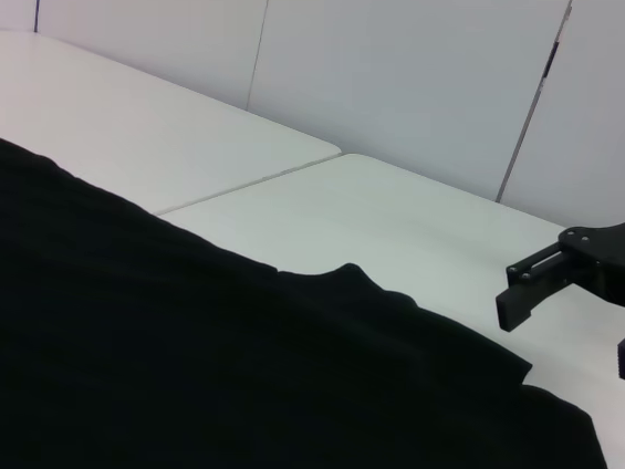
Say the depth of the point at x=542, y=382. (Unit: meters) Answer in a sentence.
From the lens, the point at x=542, y=382 is about 0.457 m away.

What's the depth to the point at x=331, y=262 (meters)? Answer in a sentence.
From where the picture was taken, the point at x=331, y=262 is about 0.557 m away.

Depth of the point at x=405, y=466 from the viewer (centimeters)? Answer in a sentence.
Along the camera's viewing axis, the point at x=405, y=466 is 33.9 cm out.

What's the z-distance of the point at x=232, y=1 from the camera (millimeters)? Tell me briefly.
The point at x=232, y=1 is at a depth of 919 mm.

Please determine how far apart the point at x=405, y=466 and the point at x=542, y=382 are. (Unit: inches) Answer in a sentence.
The segment joining the point at x=405, y=466 and the point at x=542, y=382 has a length of 6.4 in.

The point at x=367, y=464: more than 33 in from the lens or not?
no

